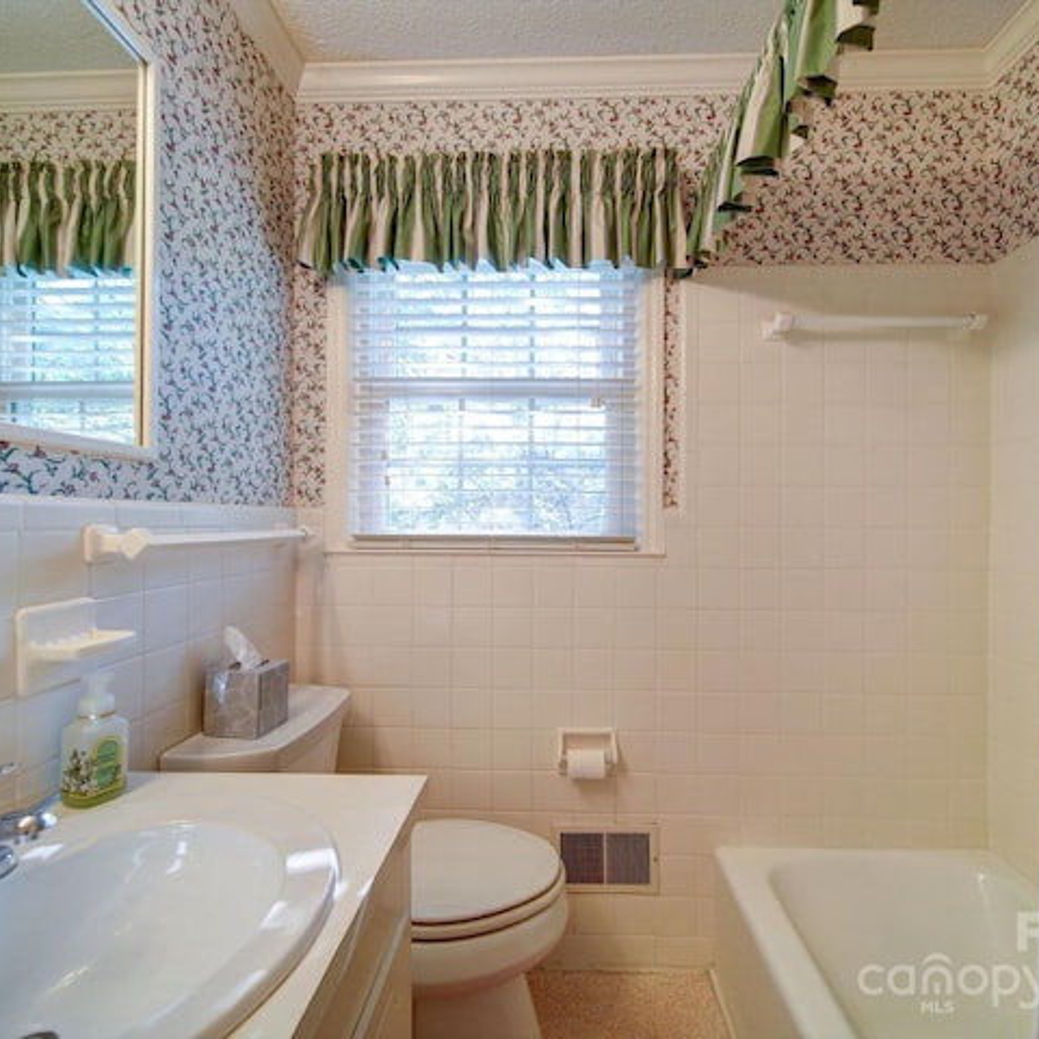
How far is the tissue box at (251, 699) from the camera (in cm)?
112.8
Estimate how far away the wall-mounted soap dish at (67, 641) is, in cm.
78.2
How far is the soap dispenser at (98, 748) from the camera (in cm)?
79.7
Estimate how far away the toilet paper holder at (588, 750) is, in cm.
156.4
